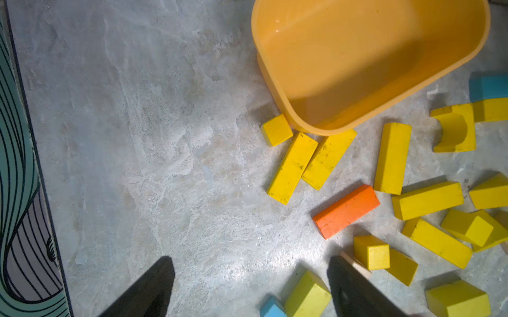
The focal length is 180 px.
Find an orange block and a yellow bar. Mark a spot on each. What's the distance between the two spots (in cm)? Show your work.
Orange block: at (360, 201), depth ≈ 24.0 cm
Yellow bar: at (395, 138), depth ≈ 24.0 cm
Difference across the image ≈ 9.4 cm
Depth difference = 24.0 - 24.0 = 0.0 cm
Distance = √(difference across the image² + depth difference²) = √(9.4² + 0.0²) = 9.4 cm
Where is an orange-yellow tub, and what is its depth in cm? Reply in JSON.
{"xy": [346, 55], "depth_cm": 24.6}
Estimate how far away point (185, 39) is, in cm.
23.7
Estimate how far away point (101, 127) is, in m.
0.23
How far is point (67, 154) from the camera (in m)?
0.23
